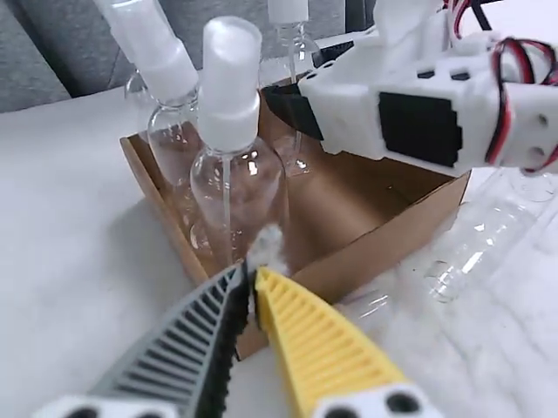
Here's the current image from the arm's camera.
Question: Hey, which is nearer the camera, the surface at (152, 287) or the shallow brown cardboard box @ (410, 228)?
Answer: the shallow brown cardboard box @ (410, 228)

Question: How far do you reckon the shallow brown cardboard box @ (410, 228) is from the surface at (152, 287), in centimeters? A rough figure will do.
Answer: 17 centimeters

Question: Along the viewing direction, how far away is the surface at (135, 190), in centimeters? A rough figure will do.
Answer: 34 centimeters

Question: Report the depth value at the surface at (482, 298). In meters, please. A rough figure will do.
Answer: 0.23 meters

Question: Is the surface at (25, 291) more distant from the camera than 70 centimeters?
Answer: no

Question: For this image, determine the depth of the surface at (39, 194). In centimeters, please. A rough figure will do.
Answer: 36 centimeters

